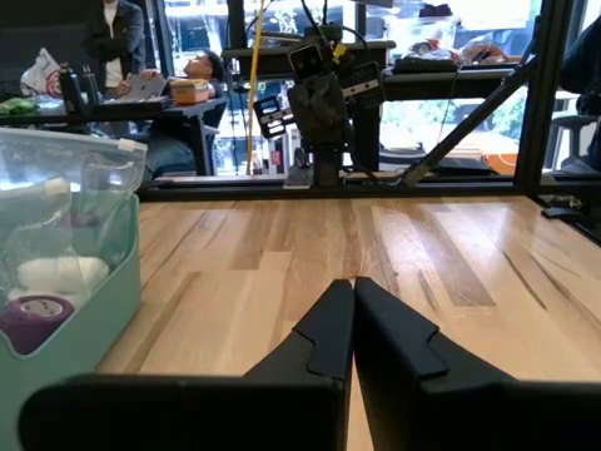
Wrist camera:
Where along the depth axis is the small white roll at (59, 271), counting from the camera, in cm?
38.7 centimetres
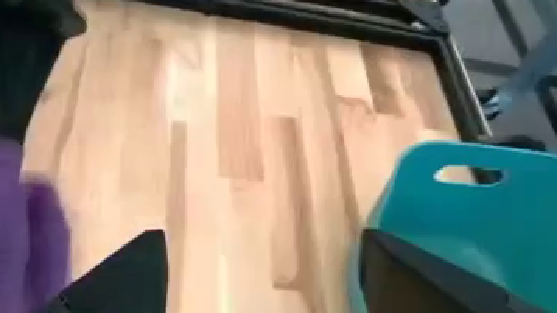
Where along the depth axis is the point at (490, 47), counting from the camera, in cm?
197.1 centimetres
